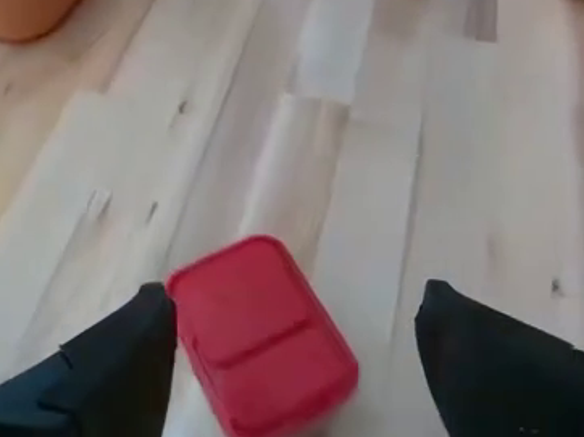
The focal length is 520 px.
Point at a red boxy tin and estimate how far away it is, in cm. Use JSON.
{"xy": [271, 360], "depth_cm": 16.8}
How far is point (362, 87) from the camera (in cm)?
34.1
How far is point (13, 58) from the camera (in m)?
0.361
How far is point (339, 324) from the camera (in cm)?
26.0
